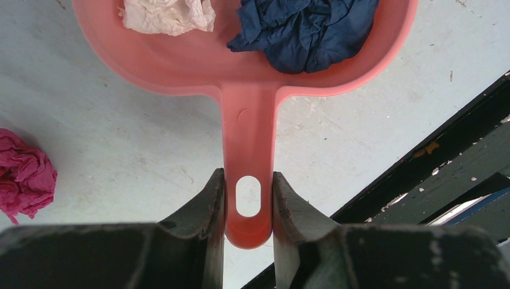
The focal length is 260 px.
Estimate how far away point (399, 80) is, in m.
0.154
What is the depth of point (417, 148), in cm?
19.1
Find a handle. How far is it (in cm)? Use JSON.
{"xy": [248, 132], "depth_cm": 12.4}
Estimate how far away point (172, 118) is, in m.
0.162
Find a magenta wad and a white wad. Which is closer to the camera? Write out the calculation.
Magenta wad: at (24, 174), depth: about 15.1 cm
White wad: at (168, 15), depth: about 12.0 cm
Depths: 12.0 < 15.1
Closer to the camera: white wad
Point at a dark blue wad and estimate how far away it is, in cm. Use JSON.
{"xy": [304, 30], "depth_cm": 12.0}
